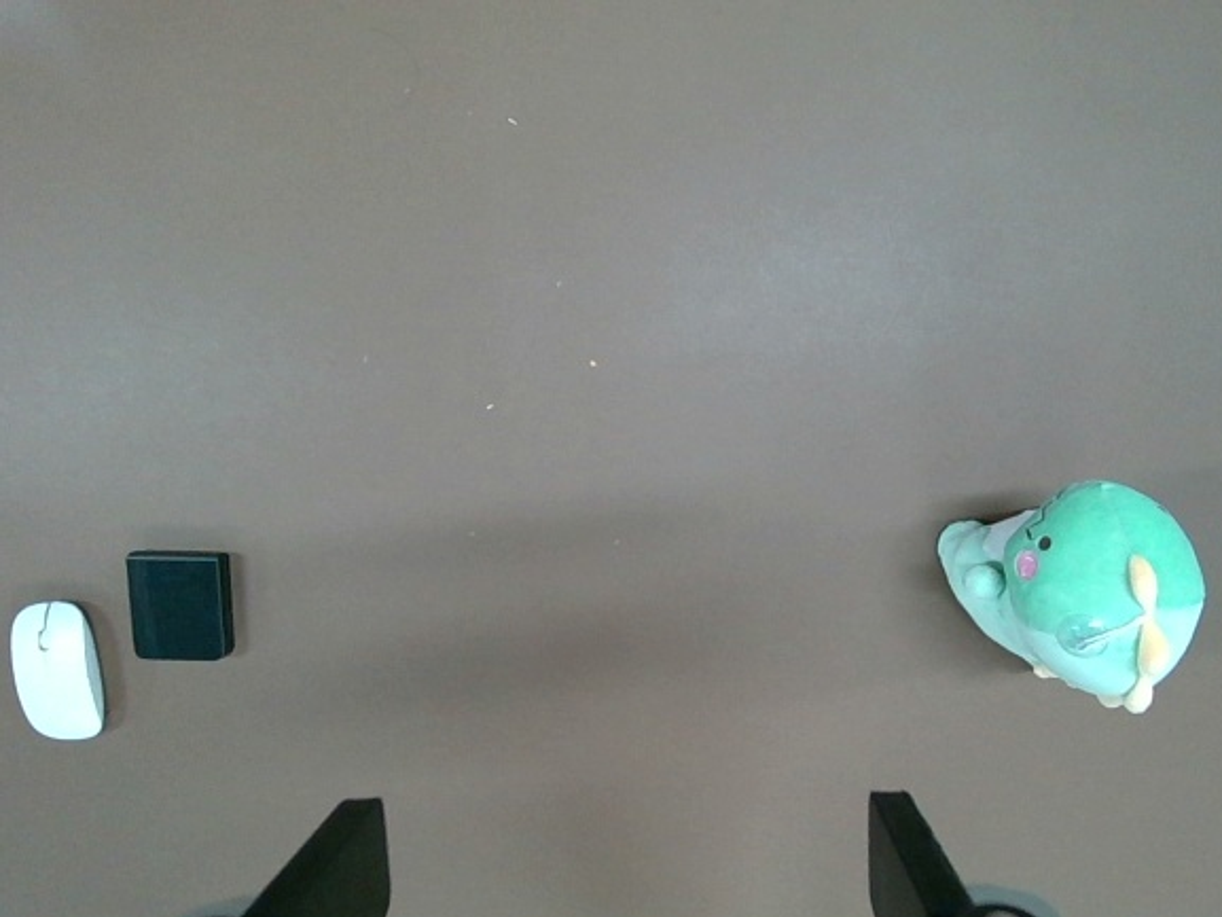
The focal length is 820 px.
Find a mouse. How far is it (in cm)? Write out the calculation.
Position in the image: (58, 670)
Opposite edges: (47, 603), (66, 739)
Span in the image = √((66 − 47)² + (739 − 603)²) = 137 px
Physical span ≈ 11.1 cm
Depth = focal length × physical span ÷ span in the image = 820 × 11.1 ÷ 137 = 66.4 cm
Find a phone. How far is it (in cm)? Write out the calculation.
Position in the image: (178, 604)
Opposite edges: (180, 551), (180, 659)
Span in the image = 659 − 551 = 108 px
Physical span ≈ 8.5 cm
Depth = focal length × physical span ÷ span in the image = 820 × 8.5 ÷ 108 = 64.5 cm
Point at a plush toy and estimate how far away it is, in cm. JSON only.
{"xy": [1102, 585], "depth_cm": 43.7}
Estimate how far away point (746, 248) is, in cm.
57.8
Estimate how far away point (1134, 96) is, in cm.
55.2
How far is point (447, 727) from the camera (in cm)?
64.4
